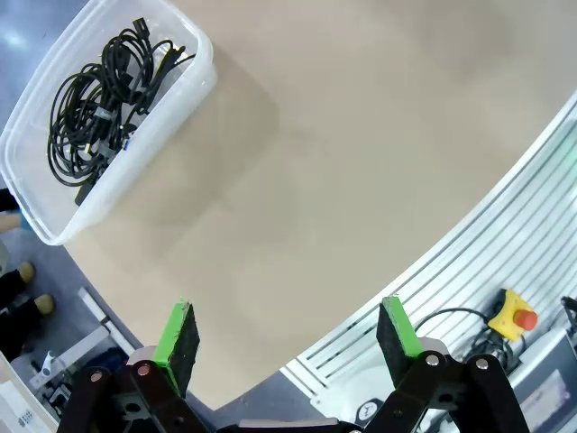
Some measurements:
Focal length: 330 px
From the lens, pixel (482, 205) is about 53.3 centimetres away.
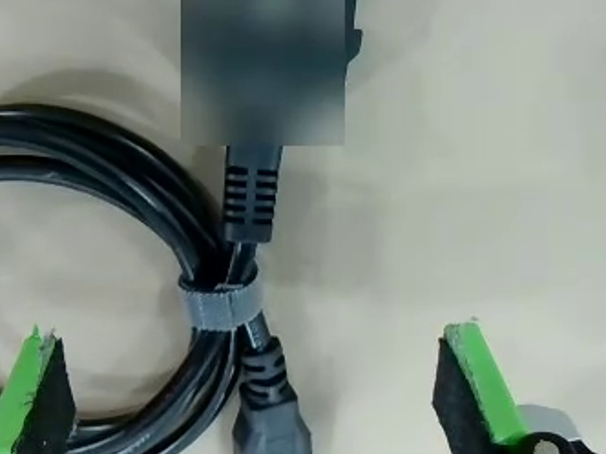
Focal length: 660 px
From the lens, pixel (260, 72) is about 12.4 centimetres away.
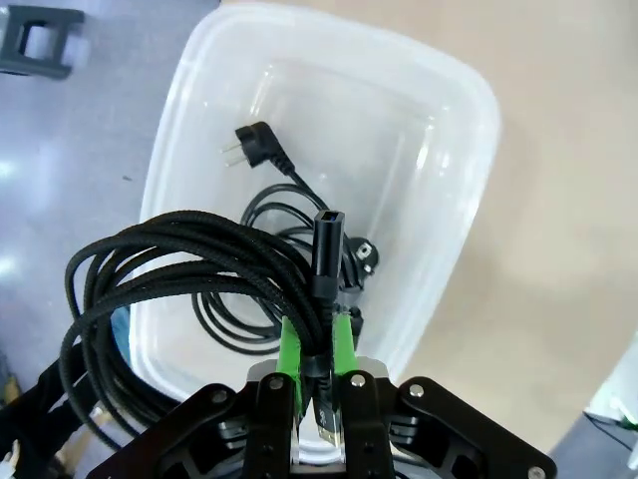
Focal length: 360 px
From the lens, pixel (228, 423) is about 9.4 centimetres away.
